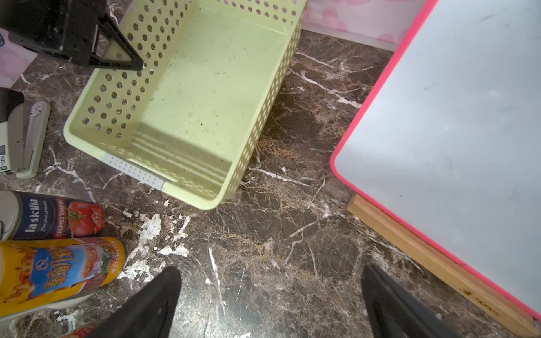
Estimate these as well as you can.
Give me the difference in range between the spot at pixel (321, 231) and the spot at pixel (405, 50), the first being farther. (Unit: m) Tell me briefly. Around 0.14 m deeper.
Tell me how much more distant the spot at pixel (139, 39) is than the spot at pixel (430, 162). (Unit: m) Tell me briefly. Looks like 0.11 m.
Which is closer to the camera if you compare the spot at pixel (120, 141) and the spot at pixel (422, 157)? Tell me briefly. The spot at pixel (422, 157), it seems.
Say the depth of the spot at pixel (462, 118). (Unit: m) Tell me briefly. Roughly 0.14 m from the viewpoint.
What distance separates the spot at pixel (139, 39) from the spot at pixel (430, 162) in m? Answer in a sentence. I get 0.39 m.
I'd like to know the distance between the spot at pixel (462, 118) and the spot at pixel (422, 157). (Unit: m) Tell me briefly. Somewhere around 0.04 m.
